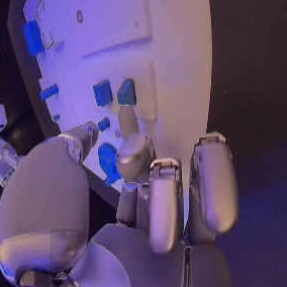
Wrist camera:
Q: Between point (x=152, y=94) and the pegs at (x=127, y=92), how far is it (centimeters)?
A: 2.6
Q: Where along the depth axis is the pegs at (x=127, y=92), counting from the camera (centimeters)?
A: 12.9
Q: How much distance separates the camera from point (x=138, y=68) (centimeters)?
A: 12.7
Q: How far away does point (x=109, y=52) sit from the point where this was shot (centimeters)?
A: 14.2
